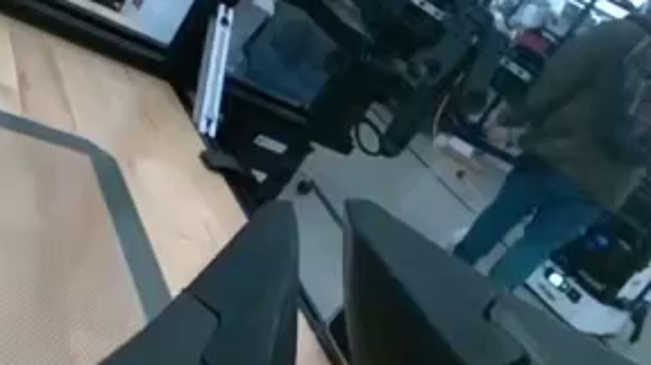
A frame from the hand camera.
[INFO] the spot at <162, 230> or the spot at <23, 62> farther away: the spot at <23, 62>
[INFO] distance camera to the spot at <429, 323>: 7 cm
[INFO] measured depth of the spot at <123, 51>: 77 cm
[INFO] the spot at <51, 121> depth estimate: 55 cm
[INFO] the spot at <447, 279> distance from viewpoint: 8 cm
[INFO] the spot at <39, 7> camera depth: 71 cm
